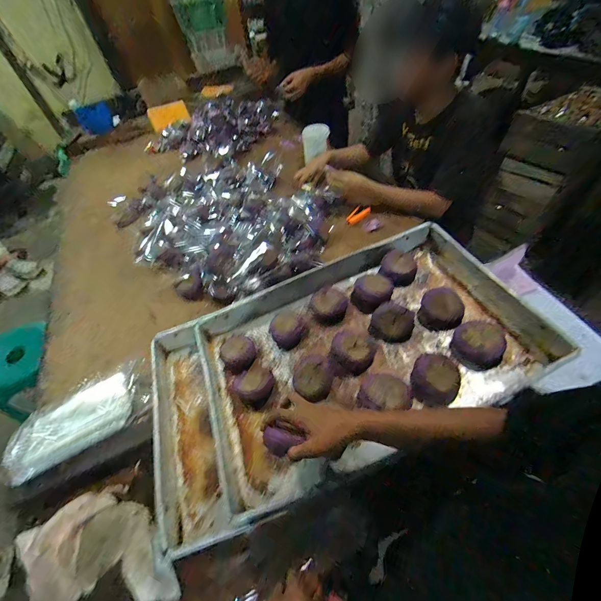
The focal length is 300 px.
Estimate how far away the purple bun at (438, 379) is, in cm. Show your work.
Opposite edges: (435, 353), (435, 406)
Real size ≈ 9.7 cm
Size in the image = 406 - 353 = 53 px
Distance = focal length × real size / size in the image = 300 × 9.7 / 53 = 54.9 cm
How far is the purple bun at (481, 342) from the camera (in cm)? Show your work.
Opposite edges: (449, 344), (507, 344)
Real size ≈ 11.1 cm
Size in the image = 507 - 449 = 58 px
Distance = focal length × real size / size in the image = 300 × 11.1 / 58 = 57.4 cm
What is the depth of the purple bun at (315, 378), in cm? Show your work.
Opposite edges: (313, 354), (313, 402)
Real size ≈ 9.8 cm
Size in the image = 402 - 354 = 48 px
Distance = focal length × real size / size in the image = 300 × 9.8 / 48 = 61.2 cm
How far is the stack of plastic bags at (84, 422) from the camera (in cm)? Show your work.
Opposite edges: (0, 464), (151, 383)
Real size ≈ 35.1 cm
Size in the image = √((151 - 0)² + (464 - 383)²) = 171 px
Distance = focal length × real size / size in the image = 300 × 35.1 / 171 = 61.6 cm
